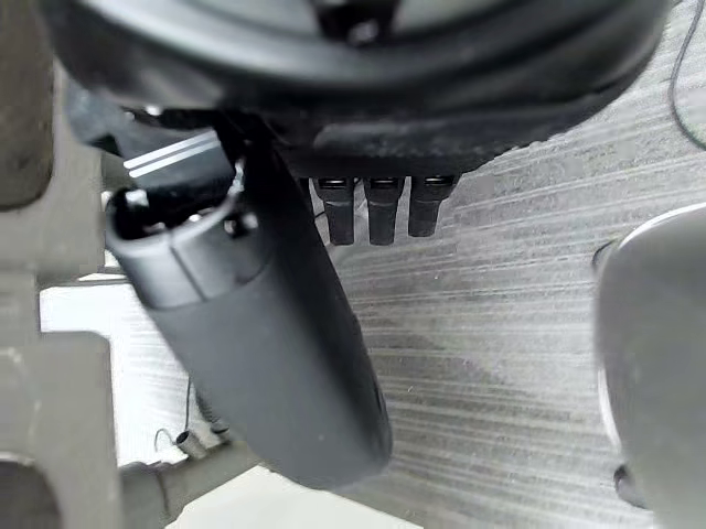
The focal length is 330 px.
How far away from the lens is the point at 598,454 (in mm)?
507

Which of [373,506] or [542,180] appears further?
[373,506]

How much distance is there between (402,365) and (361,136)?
0.695 metres

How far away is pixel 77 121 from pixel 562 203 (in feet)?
2.002

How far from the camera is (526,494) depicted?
567 mm

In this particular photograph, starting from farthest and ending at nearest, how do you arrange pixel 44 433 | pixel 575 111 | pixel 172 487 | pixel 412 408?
pixel 412 408 > pixel 172 487 > pixel 44 433 > pixel 575 111

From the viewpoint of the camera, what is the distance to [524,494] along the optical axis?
1.863ft

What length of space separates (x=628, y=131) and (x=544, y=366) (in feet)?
1.243

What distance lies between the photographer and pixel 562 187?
53.0 centimetres

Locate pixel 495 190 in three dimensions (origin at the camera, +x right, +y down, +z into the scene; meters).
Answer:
(0.245, -0.141, 0.590)

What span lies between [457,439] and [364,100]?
71.4 centimetres

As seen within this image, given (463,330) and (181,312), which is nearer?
(181,312)

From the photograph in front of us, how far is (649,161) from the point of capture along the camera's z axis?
46.7 cm

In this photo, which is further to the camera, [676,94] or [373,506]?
[373,506]

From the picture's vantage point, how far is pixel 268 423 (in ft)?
0.223

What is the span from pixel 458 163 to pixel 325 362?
0.209ft

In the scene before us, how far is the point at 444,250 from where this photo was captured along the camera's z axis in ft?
2.127

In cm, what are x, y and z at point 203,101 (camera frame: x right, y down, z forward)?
(-2.2, -2.4, 4.7)

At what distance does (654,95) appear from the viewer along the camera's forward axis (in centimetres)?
46.3

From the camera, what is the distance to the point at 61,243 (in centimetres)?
17.8

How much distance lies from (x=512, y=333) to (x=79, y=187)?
1.960 feet

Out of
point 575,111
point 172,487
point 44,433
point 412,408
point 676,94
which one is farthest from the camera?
point 412,408

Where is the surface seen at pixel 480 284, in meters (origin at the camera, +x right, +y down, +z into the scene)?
(0.224, 0.029, 0.608)
